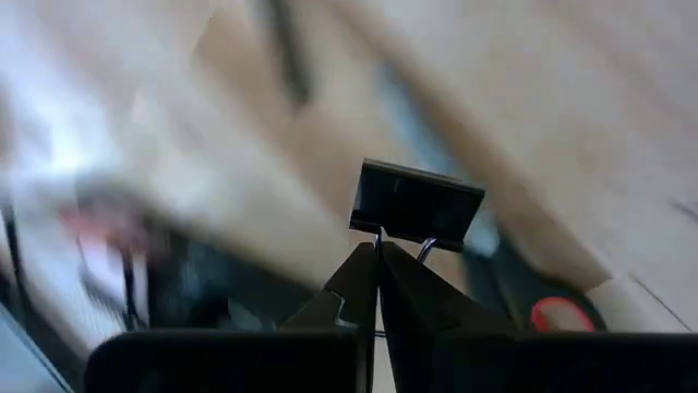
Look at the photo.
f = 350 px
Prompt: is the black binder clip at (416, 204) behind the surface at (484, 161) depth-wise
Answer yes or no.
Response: No.

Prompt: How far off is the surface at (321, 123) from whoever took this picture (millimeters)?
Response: 187 millimeters.

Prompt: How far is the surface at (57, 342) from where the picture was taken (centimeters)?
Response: 34.7 centimeters.

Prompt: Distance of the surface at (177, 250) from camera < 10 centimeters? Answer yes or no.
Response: No.

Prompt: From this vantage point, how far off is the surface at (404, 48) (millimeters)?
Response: 161 millimeters.

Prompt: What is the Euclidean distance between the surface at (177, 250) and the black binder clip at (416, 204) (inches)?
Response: 7.9 inches.

